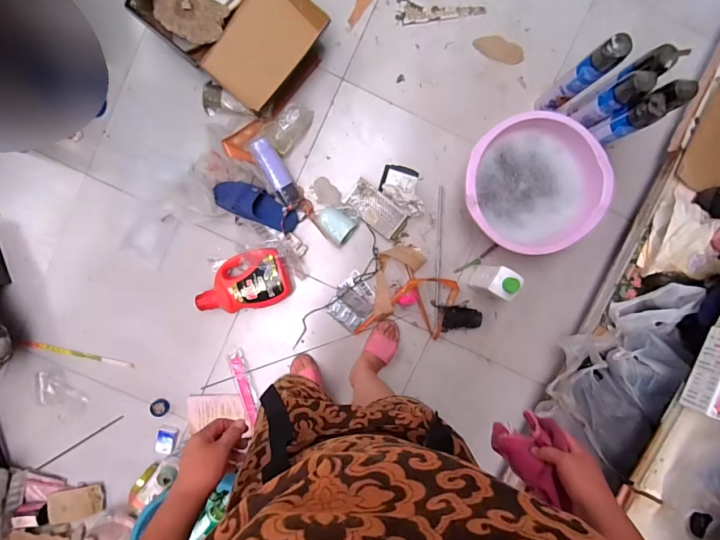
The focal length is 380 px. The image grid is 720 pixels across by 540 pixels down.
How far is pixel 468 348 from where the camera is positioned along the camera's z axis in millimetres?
1211

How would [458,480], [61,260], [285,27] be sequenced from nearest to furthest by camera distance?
[458,480], [285,27], [61,260]

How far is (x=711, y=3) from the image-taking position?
1.172m

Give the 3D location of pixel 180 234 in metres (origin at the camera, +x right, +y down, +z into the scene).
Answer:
(-0.556, -0.106, 1.183)

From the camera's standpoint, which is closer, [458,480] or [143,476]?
[458,480]

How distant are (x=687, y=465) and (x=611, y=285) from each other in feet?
1.625

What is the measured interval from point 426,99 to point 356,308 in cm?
66.6

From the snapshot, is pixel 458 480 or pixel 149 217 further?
pixel 149 217

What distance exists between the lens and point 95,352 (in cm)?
119.5

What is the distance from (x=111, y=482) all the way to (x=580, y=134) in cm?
172.3

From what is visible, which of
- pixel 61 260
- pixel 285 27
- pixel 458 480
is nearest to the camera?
pixel 458 480

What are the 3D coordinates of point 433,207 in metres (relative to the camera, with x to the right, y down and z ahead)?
(0.227, -0.190, 1.198)

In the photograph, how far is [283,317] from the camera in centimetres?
121.1

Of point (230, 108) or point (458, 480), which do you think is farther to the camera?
point (230, 108)

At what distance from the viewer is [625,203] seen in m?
1.213

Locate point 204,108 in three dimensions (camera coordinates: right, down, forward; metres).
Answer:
(-0.464, -0.477, 1.156)

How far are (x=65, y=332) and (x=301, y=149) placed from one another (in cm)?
93.8

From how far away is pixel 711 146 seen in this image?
1.098 meters

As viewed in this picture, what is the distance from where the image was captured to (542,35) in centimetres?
115.6

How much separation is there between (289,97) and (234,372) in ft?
2.816

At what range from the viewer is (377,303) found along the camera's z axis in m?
1.187

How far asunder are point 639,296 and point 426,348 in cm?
61.3

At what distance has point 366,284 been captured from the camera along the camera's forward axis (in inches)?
47.40
